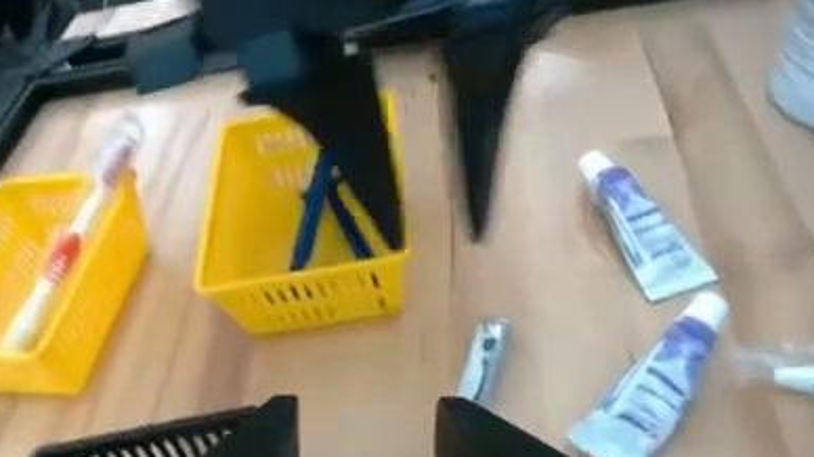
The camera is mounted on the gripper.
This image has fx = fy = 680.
Along where the gripper points, the separation between its tips and the sachet @ (477, 357) is 21.3 centimetres.
In the photo, the sachet @ (477, 357) is found to the right of the gripper.
